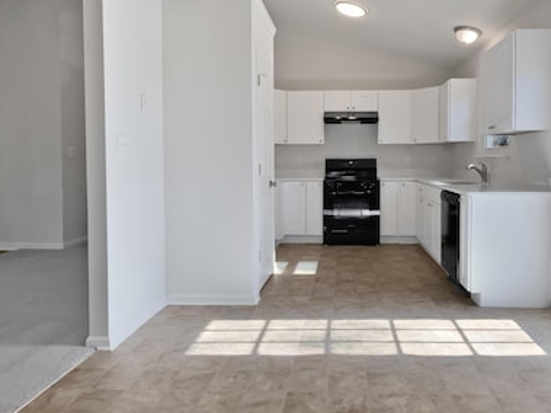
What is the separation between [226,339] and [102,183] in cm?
109

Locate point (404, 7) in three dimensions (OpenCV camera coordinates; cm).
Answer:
(115, -175, 624)

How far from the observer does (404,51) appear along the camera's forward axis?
26.6 ft

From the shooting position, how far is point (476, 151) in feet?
23.7

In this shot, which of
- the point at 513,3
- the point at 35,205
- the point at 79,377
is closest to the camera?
the point at 79,377

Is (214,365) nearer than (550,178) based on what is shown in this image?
Yes

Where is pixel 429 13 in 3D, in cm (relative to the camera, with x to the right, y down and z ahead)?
(138, -171, 623)

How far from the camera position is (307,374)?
128 inches

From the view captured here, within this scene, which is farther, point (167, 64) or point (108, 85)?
point (167, 64)

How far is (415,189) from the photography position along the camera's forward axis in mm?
8351

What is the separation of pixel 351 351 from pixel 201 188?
1853mm

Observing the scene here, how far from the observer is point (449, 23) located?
6.40 metres

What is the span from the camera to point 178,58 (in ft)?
16.3

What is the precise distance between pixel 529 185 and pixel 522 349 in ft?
6.08

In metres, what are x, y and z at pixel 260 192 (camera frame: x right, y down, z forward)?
(-0.11, -0.10, 5.37)

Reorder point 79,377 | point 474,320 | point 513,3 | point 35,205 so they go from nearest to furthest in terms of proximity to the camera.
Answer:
point 79,377 → point 474,320 → point 513,3 → point 35,205

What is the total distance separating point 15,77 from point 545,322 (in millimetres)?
6337

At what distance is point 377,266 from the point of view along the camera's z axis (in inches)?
264

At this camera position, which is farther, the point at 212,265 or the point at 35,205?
the point at 35,205

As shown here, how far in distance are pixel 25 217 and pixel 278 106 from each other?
3225 millimetres

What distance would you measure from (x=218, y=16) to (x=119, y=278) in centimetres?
201

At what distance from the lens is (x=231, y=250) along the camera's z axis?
196 inches

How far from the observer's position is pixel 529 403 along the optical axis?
9.07ft
